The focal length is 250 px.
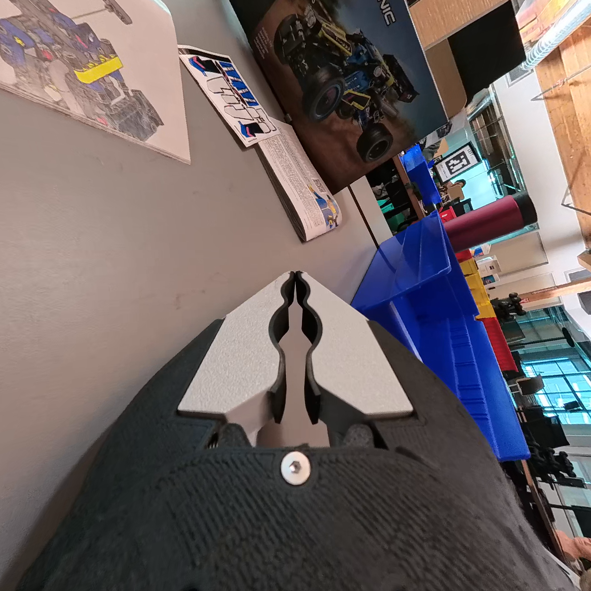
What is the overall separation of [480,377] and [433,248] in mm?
208

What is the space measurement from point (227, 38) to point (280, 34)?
58mm

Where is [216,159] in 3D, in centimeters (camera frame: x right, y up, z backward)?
(-5.6, 9.7, -17.7)

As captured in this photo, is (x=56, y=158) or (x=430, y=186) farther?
(x=430, y=186)

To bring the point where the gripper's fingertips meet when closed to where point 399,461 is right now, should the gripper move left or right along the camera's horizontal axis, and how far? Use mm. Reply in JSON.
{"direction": "right", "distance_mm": 21}

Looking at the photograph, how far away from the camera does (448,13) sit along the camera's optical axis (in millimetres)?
299

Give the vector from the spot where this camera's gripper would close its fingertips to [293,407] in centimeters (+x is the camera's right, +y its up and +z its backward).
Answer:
(-0.1, -8.6, -0.6)

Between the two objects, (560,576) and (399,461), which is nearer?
(399,461)

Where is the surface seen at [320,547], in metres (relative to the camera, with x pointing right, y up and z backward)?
(0.004, -0.041, -0.040)

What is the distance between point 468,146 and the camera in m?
2.07

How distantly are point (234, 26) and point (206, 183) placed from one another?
24.5cm

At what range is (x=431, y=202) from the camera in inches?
64.25

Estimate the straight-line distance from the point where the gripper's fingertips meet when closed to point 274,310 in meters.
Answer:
0.06

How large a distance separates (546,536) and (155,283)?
3.69 m

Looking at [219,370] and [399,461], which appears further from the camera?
[219,370]

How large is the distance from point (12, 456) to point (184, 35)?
277 mm

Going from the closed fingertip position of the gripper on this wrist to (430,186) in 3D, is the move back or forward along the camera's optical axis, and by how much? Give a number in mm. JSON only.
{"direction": "forward", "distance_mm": 1368}

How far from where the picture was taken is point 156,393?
2.68 inches

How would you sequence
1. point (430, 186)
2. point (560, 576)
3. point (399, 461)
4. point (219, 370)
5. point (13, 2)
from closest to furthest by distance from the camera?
point (399, 461)
point (219, 370)
point (13, 2)
point (560, 576)
point (430, 186)

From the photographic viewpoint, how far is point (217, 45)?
22.8 cm

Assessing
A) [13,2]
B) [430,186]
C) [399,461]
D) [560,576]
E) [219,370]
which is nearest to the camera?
[399,461]

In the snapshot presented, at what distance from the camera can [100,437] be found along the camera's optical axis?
0.08 m

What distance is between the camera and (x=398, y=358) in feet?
0.26

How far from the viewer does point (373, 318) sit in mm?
230

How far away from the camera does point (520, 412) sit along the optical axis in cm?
330.0

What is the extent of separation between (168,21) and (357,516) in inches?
10.06

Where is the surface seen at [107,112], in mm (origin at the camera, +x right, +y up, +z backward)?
(-91, 89, -120)
